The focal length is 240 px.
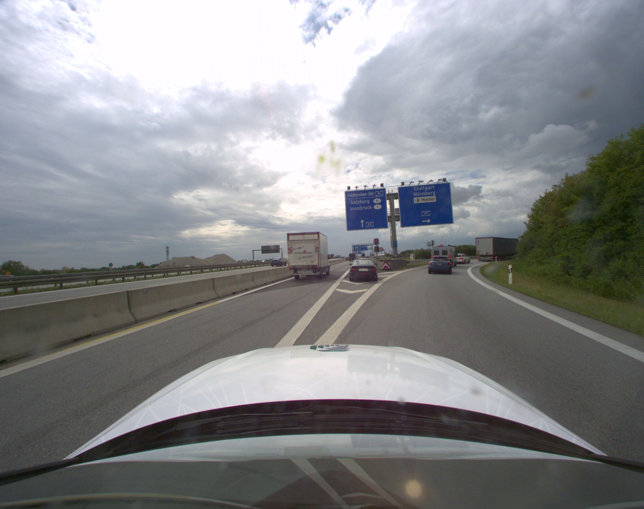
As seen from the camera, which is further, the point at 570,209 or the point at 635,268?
the point at 570,209

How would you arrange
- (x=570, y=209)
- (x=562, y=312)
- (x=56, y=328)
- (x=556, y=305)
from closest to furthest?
(x=56, y=328) → (x=562, y=312) → (x=556, y=305) → (x=570, y=209)

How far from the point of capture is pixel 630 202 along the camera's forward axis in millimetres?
9519

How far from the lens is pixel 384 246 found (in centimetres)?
4039

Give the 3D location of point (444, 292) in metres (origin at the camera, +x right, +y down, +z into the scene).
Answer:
(4.68, 1.54, 9.53)

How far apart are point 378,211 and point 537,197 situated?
19.5 metres

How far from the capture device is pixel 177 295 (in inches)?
302

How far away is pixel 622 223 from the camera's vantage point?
980 cm

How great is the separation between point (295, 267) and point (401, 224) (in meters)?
22.3

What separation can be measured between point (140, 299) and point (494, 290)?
12.5 meters

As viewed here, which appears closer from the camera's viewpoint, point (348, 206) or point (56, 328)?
point (56, 328)

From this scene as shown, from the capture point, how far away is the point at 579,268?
11.6 metres

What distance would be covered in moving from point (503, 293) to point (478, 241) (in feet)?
120

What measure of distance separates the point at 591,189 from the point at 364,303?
13564 millimetres

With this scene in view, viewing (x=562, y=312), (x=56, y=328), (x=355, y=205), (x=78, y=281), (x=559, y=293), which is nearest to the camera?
(x=56, y=328)

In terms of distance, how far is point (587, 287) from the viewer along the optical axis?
9971 mm

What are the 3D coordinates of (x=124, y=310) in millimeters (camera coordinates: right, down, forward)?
(-4975, 1382, 5927)

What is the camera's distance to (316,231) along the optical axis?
1520 centimetres

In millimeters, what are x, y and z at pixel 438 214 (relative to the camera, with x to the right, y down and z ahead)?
(15164, -5158, 32619)

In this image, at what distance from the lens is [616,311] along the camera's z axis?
18.0ft

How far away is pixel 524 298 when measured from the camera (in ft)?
26.6

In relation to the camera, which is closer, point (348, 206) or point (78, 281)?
point (78, 281)

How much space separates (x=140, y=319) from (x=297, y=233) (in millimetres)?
9999
